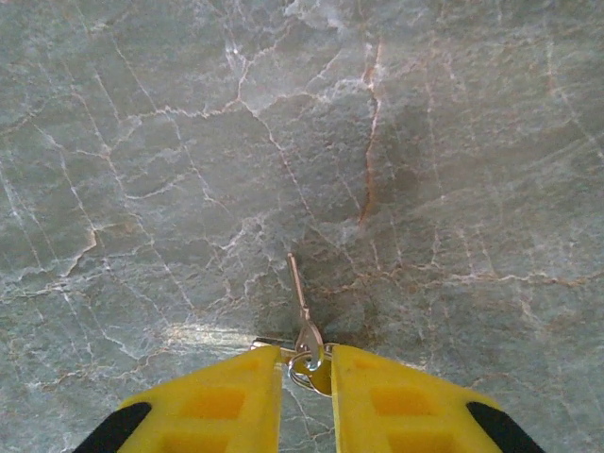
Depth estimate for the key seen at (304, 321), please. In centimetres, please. ~10.1 cm
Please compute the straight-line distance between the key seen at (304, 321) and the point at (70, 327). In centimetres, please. ~7.5 cm
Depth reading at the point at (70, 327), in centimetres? ~11.5 cm
